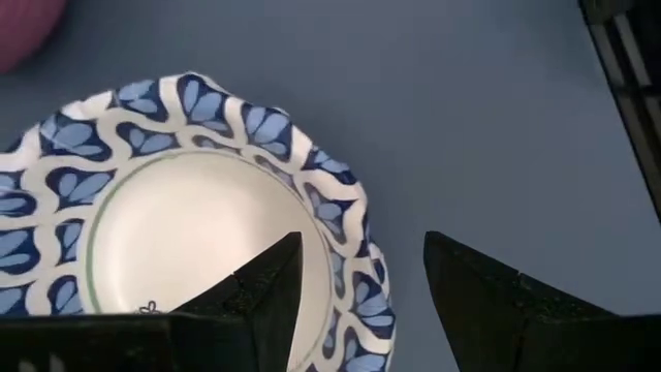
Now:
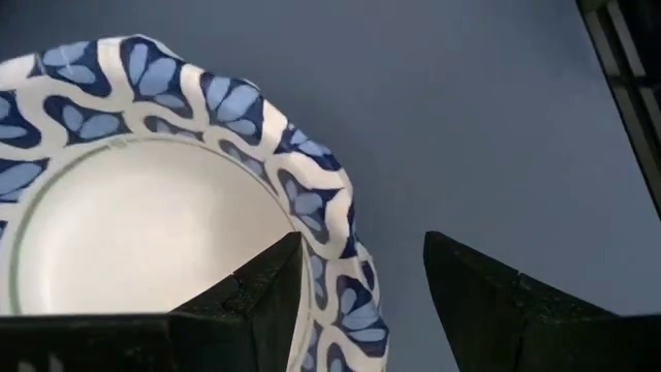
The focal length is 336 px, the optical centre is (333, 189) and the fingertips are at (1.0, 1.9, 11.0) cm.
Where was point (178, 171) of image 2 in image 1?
[220, 177]
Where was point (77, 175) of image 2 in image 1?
[138, 181]
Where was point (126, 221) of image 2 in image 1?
[179, 220]
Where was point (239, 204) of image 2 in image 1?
[272, 205]
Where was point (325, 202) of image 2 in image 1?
[343, 210]
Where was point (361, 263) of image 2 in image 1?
[373, 261]
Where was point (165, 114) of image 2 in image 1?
[211, 134]
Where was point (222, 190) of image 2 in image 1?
[257, 194]
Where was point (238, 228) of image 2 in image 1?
[272, 226]
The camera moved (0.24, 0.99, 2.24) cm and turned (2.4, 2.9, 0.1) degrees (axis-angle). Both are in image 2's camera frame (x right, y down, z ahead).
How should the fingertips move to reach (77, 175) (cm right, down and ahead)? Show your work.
Same point in image 1: (138, 181)
Lens distortion: small
Without the rotation = (138, 181) rotated by (-2.4, -2.9, -0.1) degrees = (115, 195)
Shift in x = 115 - 77 = 38 px
Pixels from centre = 115 - 333 = -218 px
Depth = (focal length × move right - pixels from centre × move ahead) / shift = (336 × 0.24 - (-218) × 2.24) / 38 = (80.64 - (-488.32)) / 38 = 568.96 / 38 = 15.0 cm
Right of the camera ≈ -11.6 cm
Down from the camera ≈ -0.6 cm
Offset = (right, down, depth) - fingertips = (-11.6, -0.6, 15.0) - (1.0, 1.9, 11.0) = (-12.6, -2.5, 4.0) cm
Between the fingers? no
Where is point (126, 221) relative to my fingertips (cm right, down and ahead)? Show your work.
Same point in image 1: (179, 220)
Lens distortion: small
Without the rotation = (179, 220) rotated by (-2.4, -2.9, -0.1) degrees = (157, 236)
Shift in x = 157 - 126 = 31 px
Pixels from centre = 157 - 333 = -176 px
Depth = (focal length × move right - pixels from centre × move ahead) / shift = (336 × 0.24 - (-176) × 2.24) / 31 = (80.64 - (-394.24)) / 31 = 474.88 / 31 = 15.3 cm
Right of the camera = (x - centre x) × depth / focal length = (126 - 333) × 15.3 / 336 = -9.4 cm
Down from the camera = (y - centre y) × depth / focal length = (221 - 189) × 15.3 / 336 = 1.5 cm
Offset = (right, down, depth) - fingertips = (-9.4, 1.5, 15.3) - (1.0, 1.9, 11.0) = (-10.4, -0.4, 4.3) cm
Between the fingers? no
